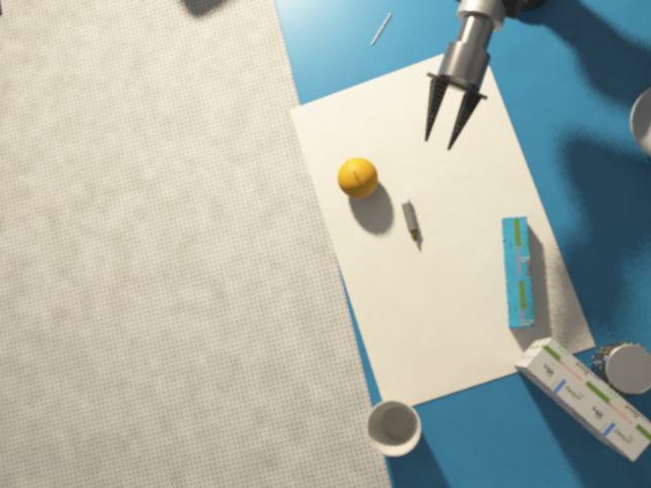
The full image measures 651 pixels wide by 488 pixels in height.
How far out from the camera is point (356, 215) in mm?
1371

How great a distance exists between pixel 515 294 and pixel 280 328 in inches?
46.01

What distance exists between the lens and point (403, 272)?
1.338 m

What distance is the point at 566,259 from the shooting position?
1289 mm

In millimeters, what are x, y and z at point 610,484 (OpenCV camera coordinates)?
(476, 402, 1222)

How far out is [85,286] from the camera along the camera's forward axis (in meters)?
2.460

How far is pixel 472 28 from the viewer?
1114mm

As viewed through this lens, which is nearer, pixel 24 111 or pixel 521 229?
pixel 521 229

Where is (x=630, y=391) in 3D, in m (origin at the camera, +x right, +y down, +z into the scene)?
(0.464, 0.225, 1.113)

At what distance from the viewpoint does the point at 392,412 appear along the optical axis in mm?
1302

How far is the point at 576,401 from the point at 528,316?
0.272m

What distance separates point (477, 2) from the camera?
1106 mm

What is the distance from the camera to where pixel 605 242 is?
4.201 ft

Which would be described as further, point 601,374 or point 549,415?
point 549,415

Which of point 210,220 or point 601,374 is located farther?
point 210,220

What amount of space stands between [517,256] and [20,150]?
191.8 centimetres

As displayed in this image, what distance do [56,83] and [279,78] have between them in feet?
2.559

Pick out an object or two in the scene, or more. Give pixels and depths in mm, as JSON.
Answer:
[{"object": "jar", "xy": [625, 367], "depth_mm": 1119}, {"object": "box", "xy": [587, 398], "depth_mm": 990}]
